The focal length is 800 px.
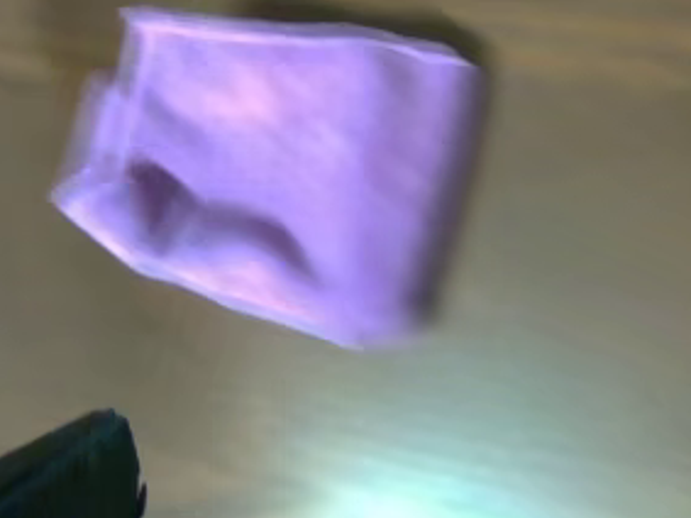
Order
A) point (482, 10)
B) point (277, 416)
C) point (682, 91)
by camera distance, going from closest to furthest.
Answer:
1. point (682, 91)
2. point (482, 10)
3. point (277, 416)

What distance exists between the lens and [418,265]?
329mm

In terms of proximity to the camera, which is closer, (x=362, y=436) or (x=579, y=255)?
(x=579, y=255)

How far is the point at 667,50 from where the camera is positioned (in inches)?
12.08

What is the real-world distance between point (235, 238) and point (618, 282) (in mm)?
154

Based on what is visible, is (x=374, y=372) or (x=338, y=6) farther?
(x=338, y=6)

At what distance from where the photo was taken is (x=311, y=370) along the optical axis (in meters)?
0.364

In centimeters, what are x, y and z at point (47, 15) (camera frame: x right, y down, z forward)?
(-15.5, -13.1, 45.3)

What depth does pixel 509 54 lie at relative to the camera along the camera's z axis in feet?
1.107

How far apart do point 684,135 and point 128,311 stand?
0.890 ft

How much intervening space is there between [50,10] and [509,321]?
0.987ft

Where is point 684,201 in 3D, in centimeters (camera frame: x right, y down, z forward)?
(13.6, -2.2, 29.9)

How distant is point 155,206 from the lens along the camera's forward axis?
34.6 cm

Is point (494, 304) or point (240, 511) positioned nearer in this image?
point (494, 304)

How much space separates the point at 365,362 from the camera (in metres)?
0.353

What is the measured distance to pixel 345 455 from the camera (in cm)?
35.4

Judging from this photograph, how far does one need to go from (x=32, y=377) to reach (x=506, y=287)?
0.794 feet

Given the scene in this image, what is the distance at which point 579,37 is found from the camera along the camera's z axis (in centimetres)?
32.4

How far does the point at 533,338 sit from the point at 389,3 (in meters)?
0.168

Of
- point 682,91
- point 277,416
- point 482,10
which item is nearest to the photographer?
point 682,91

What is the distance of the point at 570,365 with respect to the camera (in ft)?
1.032

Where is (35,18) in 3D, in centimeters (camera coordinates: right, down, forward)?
(-16.2, -13.0, 45.6)

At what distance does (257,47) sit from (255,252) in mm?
83
